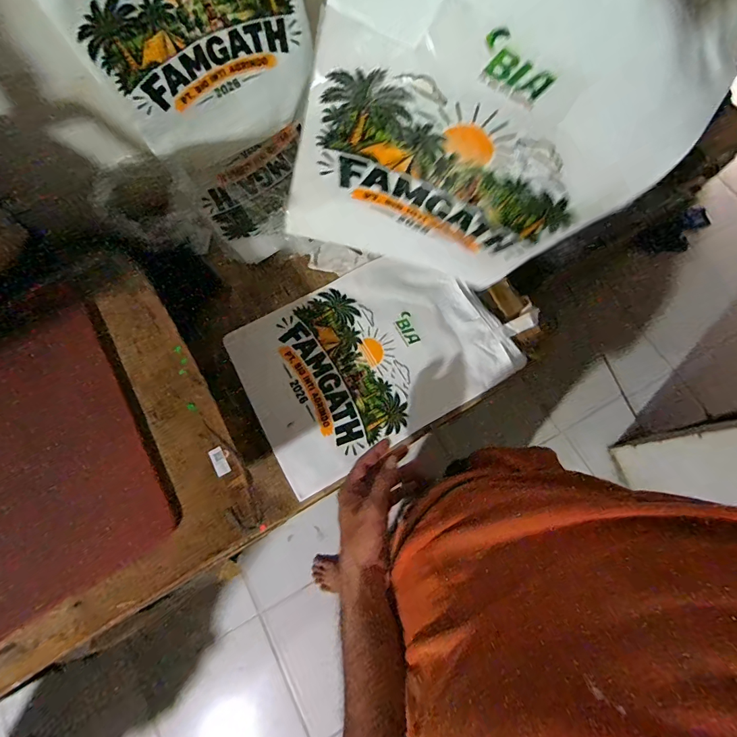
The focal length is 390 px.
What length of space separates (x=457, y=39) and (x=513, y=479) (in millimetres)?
398

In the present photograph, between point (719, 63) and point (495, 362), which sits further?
point (495, 362)

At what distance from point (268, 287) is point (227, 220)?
0.145 meters

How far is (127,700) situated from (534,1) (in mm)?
1794

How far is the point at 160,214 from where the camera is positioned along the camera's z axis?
2.221 ft

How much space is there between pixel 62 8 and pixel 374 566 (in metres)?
0.721

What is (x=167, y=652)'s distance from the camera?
1.305 metres

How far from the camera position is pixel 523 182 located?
38.0 centimetres

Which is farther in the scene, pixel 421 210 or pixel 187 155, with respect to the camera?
pixel 187 155

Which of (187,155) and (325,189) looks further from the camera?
(187,155)

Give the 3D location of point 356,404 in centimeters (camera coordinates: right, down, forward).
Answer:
(-1.9, 5.9, 64.4)

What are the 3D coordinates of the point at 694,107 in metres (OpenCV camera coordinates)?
(0.241, -0.193, 0.292)

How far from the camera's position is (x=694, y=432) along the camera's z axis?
104.9 centimetres

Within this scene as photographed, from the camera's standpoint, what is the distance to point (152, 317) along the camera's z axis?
526 millimetres

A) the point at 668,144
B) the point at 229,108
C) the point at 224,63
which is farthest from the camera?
the point at 229,108

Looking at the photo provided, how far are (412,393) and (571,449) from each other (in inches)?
42.13

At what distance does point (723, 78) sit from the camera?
0.937ft

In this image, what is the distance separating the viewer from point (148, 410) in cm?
48.7

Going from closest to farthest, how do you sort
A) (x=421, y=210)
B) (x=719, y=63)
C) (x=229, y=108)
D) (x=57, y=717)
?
(x=719, y=63)
(x=421, y=210)
(x=229, y=108)
(x=57, y=717)

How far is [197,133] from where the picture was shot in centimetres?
65.7

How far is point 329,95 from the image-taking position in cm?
35.7

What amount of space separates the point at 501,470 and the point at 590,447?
46.08 inches

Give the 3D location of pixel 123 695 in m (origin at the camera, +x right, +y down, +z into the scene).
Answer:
(-0.755, 1.007, 1.215)
